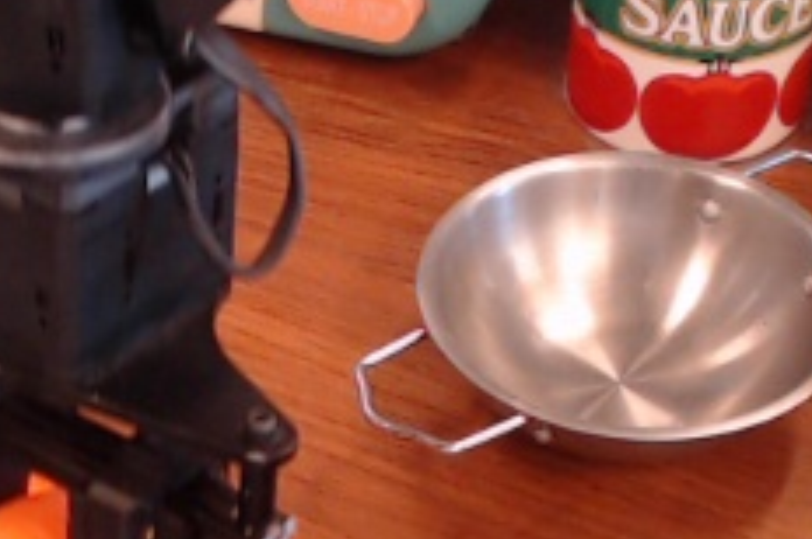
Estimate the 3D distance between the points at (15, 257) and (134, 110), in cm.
3.1
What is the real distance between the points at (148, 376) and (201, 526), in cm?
2.7
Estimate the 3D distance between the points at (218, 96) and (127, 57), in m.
0.028
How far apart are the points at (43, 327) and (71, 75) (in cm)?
4.6
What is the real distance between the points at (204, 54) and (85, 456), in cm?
7.2
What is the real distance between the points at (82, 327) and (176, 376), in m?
0.019
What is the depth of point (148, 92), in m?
0.342
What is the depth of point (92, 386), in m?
0.355
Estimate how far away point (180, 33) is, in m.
0.328
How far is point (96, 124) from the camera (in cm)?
32.8
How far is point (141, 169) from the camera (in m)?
0.346
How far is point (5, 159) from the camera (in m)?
0.326
